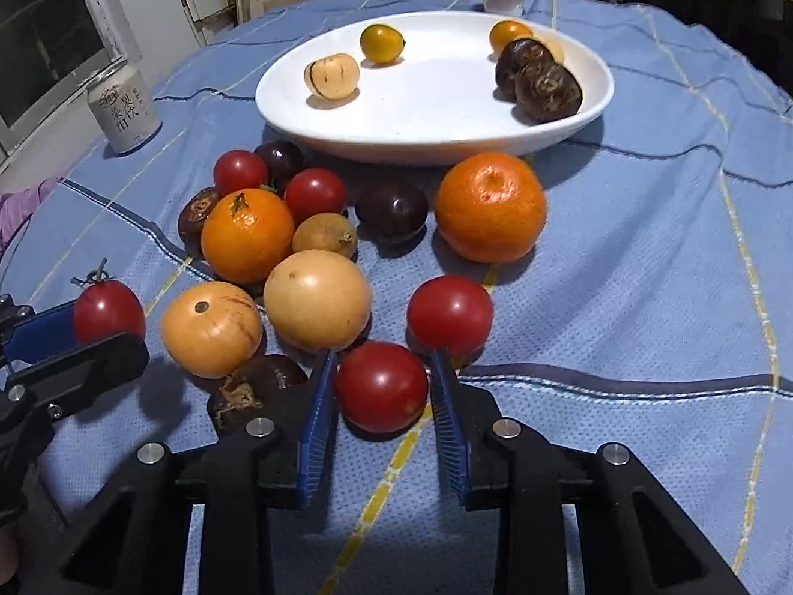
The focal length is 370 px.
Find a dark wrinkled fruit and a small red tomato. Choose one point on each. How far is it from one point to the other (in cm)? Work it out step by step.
Dark wrinkled fruit: at (521, 52), depth: about 20.7 cm
Small red tomato: at (448, 312), depth: about 12.4 cm
Offset in the image plane: about 17.4 cm
Depth offset = 20.7 - 12.4 = 8.3 cm
Distance = sqrt(offset in the image plane^2 + depth offset^2) = sqrt(17.4^2 + 8.3^2) = 19.3 cm
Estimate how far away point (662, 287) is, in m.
0.134
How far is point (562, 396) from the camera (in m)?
0.117
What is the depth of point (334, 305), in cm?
12.6
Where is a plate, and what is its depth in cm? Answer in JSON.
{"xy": [434, 106], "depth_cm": 23.8}
